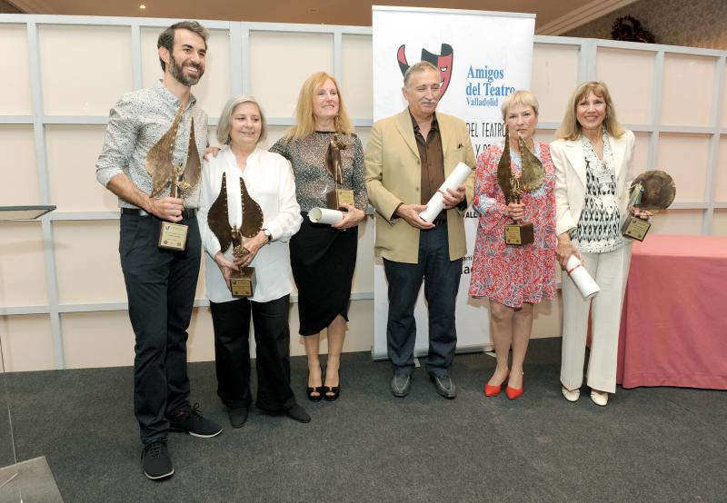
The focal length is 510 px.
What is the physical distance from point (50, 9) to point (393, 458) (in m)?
6.92

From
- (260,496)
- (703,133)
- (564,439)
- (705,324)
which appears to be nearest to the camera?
(260,496)

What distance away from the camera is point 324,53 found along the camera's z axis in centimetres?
326

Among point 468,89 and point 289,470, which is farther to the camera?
point 468,89

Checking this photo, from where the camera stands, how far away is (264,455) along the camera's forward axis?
2209mm

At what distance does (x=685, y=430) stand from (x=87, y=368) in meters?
3.38

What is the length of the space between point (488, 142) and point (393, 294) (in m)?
1.24

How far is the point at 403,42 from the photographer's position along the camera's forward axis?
304 cm

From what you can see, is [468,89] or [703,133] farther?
[703,133]

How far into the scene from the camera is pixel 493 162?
8.45ft

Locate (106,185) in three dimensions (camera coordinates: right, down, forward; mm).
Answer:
(-992, -255, 1987)

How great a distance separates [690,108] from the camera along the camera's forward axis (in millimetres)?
3953

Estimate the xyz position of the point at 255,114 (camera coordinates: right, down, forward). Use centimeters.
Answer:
(-48, -60, 227)

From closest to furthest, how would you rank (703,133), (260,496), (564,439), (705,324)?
(260,496)
(564,439)
(705,324)
(703,133)

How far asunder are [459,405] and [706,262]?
1.57m

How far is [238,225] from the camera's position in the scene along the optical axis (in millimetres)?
2227

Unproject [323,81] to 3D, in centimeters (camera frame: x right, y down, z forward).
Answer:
(-19, -81, 244)

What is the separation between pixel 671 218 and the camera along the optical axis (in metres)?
4.03

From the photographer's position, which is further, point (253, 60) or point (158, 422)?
point (253, 60)

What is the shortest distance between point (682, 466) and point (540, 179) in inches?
53.9

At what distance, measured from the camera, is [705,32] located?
16.7ft

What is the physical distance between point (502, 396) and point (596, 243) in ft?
3.11

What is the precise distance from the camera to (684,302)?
285 cm
